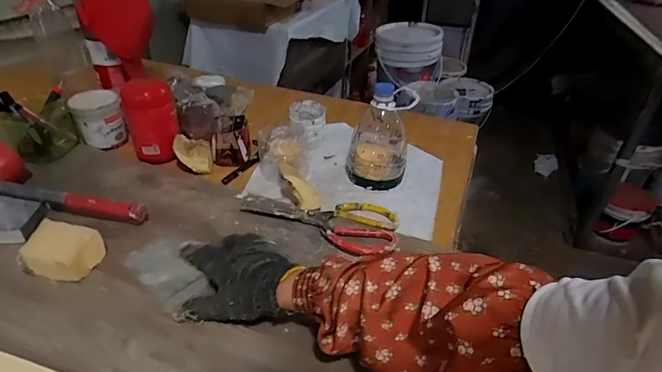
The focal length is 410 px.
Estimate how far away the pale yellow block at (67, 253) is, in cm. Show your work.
Opposite edges: (18, 250), (106, 250)
Physical span ≈ 11.1 cm
Apparent span = 106 - 18 = 88 px
Depth = focal length × physical span / apparent span = 410 × 11.1 / 88 = 51.7 cm
